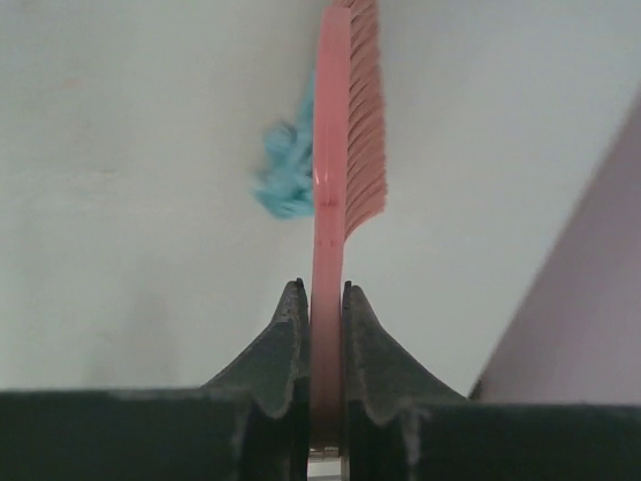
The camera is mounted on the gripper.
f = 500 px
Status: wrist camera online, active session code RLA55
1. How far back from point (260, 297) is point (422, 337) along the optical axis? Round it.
around 6 cm
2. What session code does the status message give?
The active session code is RLA55.
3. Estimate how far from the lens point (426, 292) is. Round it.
around 34 cm
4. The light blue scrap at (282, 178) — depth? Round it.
around 27 cm
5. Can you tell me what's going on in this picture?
A dark gripper holds a pink comb above a pale surface, with a crumpled light blue item lying partly hidden behind the comb.
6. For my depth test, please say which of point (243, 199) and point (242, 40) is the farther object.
point (243, 199)
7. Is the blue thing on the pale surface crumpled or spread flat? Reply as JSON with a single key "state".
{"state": "crumpled"}
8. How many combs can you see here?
Just one
